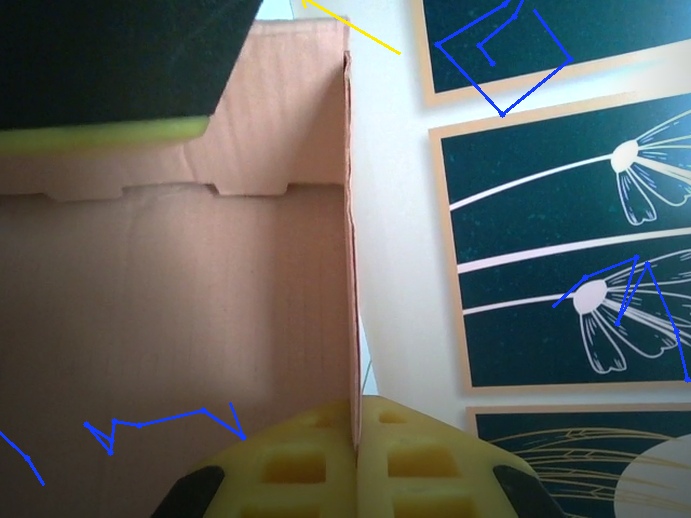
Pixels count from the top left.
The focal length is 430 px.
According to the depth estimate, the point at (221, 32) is 6.1 cm from the camera.
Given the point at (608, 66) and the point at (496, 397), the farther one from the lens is the point at (496, 397).
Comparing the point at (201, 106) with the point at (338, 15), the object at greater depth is the point at (338, 15).
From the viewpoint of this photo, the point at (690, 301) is 43.7 cm away.
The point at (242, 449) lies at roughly 6.9 cm from the camera.
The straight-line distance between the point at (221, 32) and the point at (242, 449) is 6.4 cm.
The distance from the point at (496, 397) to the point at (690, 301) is 23.3 cm.
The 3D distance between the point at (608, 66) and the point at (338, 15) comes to 24.8 cm.
